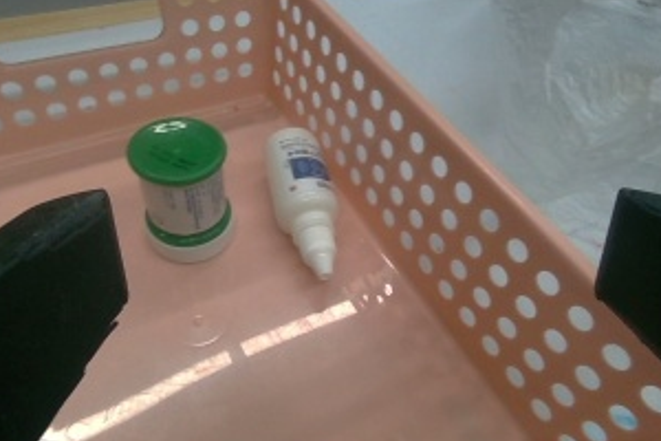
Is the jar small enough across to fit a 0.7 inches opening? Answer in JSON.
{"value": false}

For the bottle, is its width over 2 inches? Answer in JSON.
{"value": false}

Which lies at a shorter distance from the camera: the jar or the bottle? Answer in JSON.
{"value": "jar"}

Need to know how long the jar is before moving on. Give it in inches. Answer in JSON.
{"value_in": 2.5}

